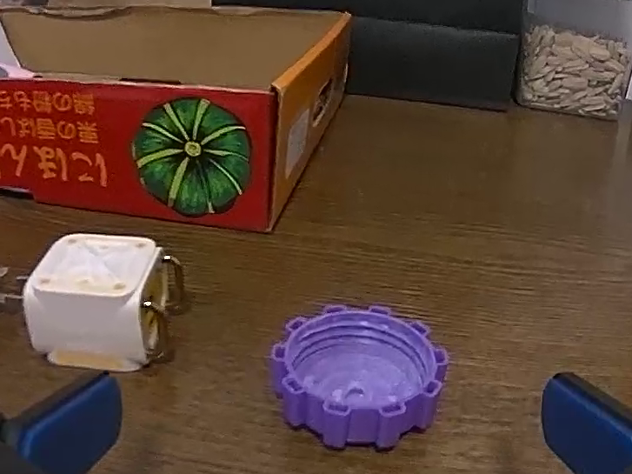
> distance from camera to the purple cap seen at (x=355, y=376)? [centimetres] Just the number.
19.9
> Would you say the purple cap seen at (x=355, y=376) is wider than 12 cm? Reply YES or NO.
NO
